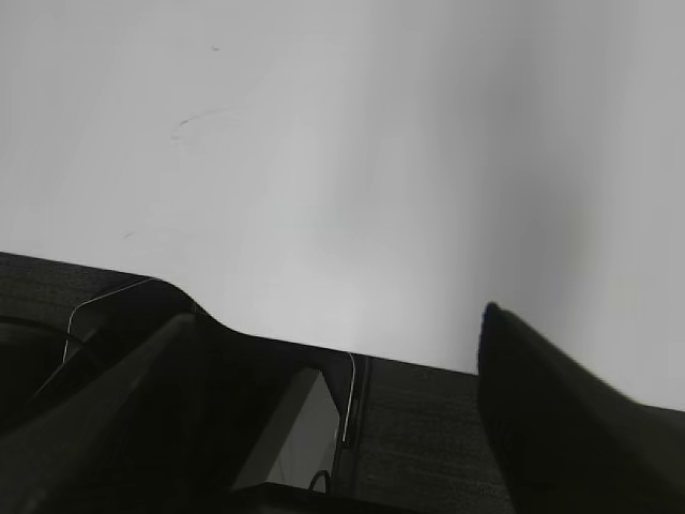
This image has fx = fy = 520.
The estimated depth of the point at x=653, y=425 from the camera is 0.076 m.
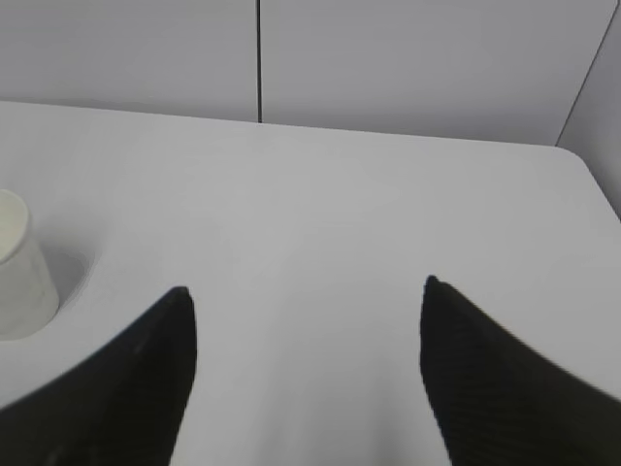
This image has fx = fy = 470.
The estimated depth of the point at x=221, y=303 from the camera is 0.379 m.
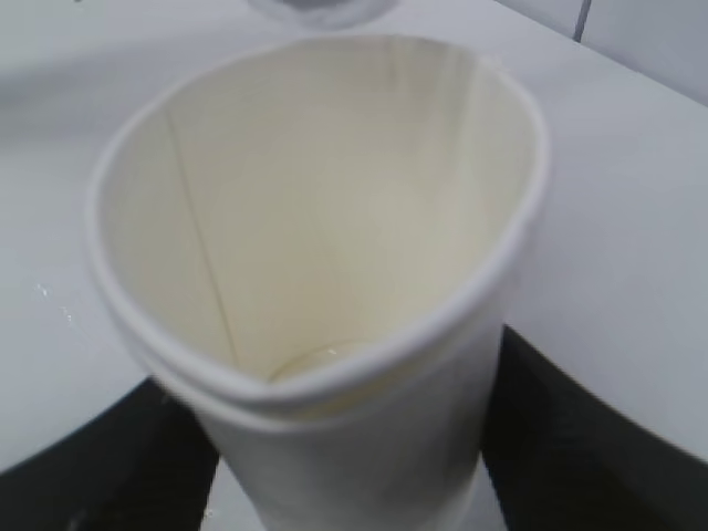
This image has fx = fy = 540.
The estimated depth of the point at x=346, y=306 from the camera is 0.144 m.
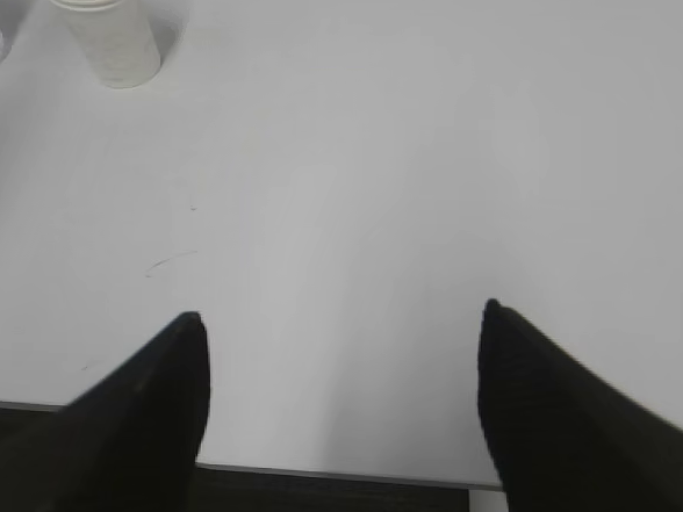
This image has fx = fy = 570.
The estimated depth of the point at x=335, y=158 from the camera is 0.422 m.
